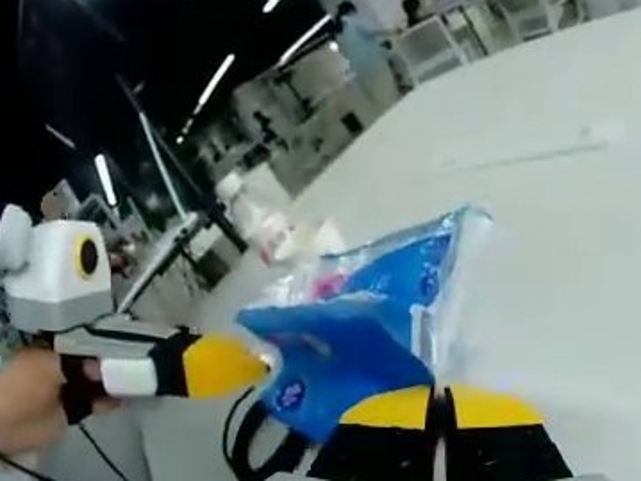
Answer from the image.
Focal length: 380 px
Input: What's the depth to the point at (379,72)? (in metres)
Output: 3.537 metres.
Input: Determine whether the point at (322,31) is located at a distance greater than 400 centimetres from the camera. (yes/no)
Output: Yes.
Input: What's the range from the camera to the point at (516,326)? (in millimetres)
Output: 228 millimetres.
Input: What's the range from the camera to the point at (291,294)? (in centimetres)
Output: 22.7 centimetres.
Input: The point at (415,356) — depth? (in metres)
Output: 0.118 metres.
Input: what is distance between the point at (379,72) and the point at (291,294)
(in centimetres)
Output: 377.3 centimetres.
